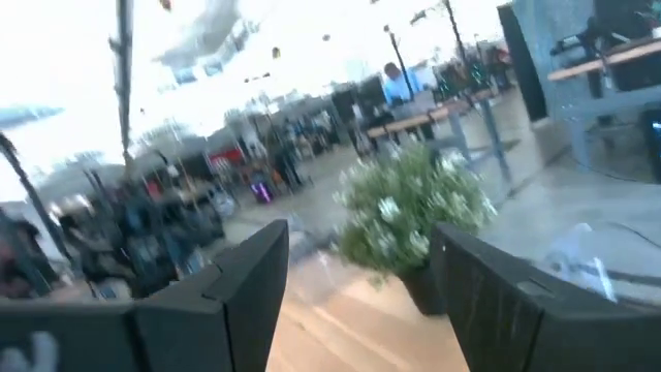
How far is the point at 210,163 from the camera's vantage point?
440.7 centimetres

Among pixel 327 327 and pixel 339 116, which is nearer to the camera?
pixel 327 327

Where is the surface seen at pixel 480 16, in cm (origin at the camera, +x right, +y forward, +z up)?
(158.5, 350.3, 179.7)

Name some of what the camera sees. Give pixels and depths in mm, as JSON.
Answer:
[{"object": "small potted plant", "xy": [414, 211], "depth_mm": 373}]

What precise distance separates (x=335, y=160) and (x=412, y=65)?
5.023 ft

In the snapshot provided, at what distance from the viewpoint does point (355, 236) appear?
0.40m

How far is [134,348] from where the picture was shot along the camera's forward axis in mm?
35

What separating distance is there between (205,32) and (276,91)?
1105mm

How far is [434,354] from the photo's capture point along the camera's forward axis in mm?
369

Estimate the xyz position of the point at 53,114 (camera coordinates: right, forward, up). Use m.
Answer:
(-2.986, 3.569, 0.778)

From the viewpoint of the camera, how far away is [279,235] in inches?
3.54

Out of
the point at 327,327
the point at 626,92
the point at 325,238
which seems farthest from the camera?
the point at 626,92

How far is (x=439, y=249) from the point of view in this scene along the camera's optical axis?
0.325 ft

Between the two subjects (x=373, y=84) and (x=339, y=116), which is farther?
(x=339, y=116)

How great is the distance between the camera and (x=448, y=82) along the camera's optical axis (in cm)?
375.6

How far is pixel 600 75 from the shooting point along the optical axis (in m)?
2.57

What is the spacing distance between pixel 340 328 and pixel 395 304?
0.287 ft

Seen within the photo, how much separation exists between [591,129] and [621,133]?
232 mm
